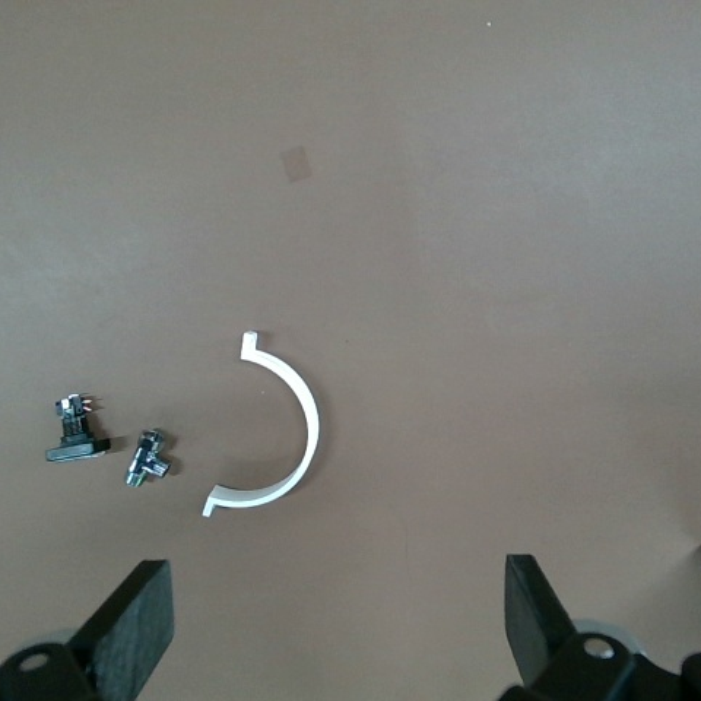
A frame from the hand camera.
Operator: Is 20 cm more than the distance from the fingertips to the white curved clip? (yes/no)
Robot: no
